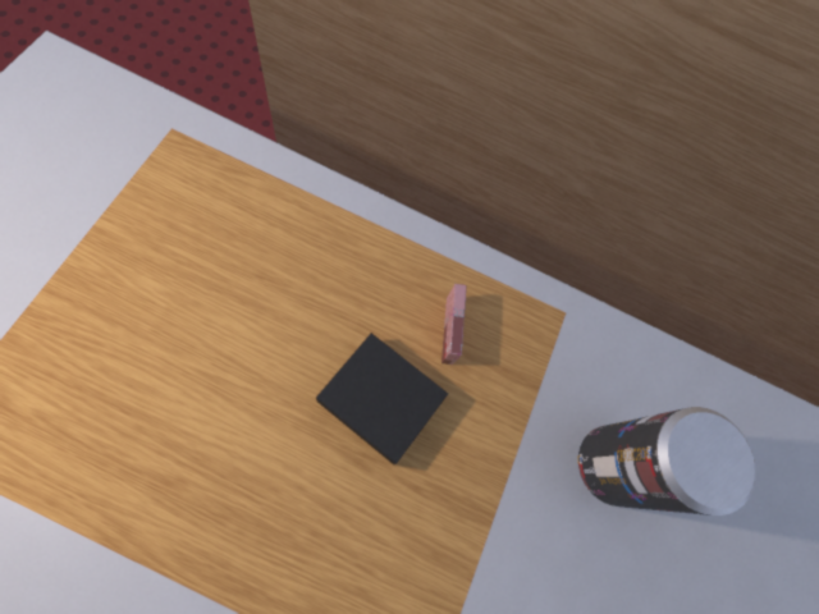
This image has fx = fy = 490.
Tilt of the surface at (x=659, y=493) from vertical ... 0 deg
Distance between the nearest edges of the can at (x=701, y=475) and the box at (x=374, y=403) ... 12 centimetres
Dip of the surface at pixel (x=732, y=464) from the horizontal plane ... 0 deg
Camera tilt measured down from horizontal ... 69 deg
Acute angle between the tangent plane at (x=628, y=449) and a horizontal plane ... 90 deg
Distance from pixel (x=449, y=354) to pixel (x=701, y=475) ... 19 centimetres
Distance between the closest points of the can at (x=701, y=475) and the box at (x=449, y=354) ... 13 centimetres
